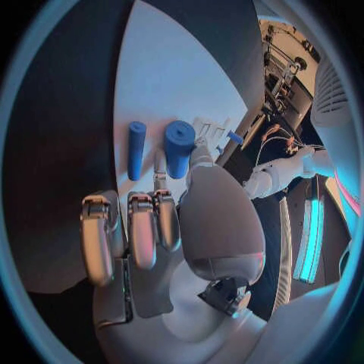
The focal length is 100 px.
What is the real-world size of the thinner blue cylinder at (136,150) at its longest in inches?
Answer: Best guess, 1.9 inches.
